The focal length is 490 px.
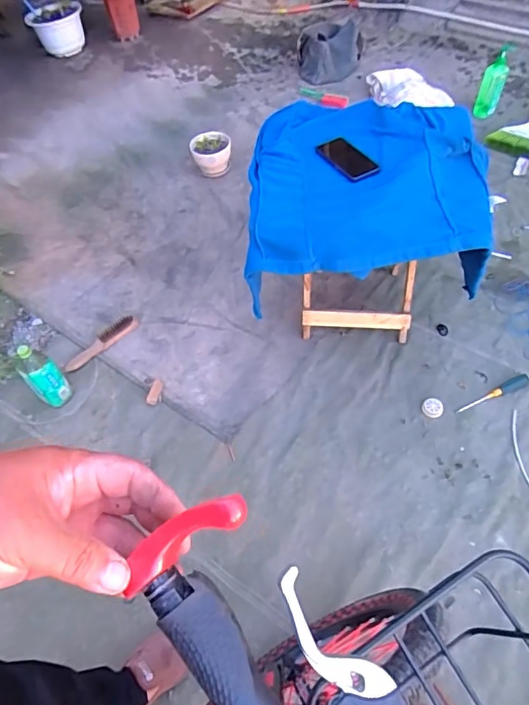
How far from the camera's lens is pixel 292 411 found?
132.8 cm

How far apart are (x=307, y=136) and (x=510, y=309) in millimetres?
755

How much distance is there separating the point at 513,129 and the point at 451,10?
0.702 meters

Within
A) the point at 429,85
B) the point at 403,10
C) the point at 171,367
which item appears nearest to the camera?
the point at 171,367

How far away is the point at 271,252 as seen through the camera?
102.1cm

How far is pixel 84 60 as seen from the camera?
7.457 ft

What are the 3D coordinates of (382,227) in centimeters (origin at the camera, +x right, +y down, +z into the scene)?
(23.3, -24.8, 96.9)

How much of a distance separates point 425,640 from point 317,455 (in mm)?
615

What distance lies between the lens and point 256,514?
118.5 centimetres

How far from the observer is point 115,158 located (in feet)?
6.626

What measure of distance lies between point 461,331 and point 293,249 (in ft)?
2.145

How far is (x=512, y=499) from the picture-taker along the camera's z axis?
1121mm

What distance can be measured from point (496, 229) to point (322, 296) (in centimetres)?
59.4

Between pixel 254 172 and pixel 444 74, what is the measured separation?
1.326m

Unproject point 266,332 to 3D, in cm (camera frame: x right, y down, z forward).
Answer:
(0.7, -6.2, 150.2)

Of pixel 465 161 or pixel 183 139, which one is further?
pixel 183 139

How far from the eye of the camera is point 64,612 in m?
1.075

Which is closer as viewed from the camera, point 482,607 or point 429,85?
point 482,607

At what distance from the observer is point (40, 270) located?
1780 mm

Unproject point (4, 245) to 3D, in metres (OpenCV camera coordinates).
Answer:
(-0.981, -0.404, 1.844)

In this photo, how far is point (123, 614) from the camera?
1.078m

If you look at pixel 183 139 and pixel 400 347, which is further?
pixel 183 139

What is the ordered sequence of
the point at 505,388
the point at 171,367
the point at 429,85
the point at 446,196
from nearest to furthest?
1. the point at 446,196
2. the point at 505,388
3. the point at 171,367
4. the point at 429,85
